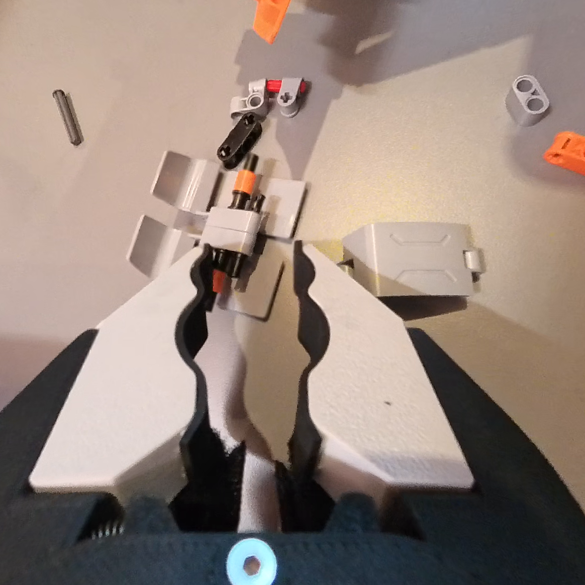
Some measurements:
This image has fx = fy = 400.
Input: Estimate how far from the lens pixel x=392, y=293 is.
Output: 12.8 cm.
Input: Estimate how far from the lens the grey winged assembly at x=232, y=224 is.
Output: 14.6 cm.
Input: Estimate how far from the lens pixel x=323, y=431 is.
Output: 7.1 cm.
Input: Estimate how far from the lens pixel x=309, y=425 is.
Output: 7.2 cm.
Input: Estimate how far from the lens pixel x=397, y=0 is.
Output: 16.8 cm.
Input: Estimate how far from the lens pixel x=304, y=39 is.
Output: 17.3 cm.
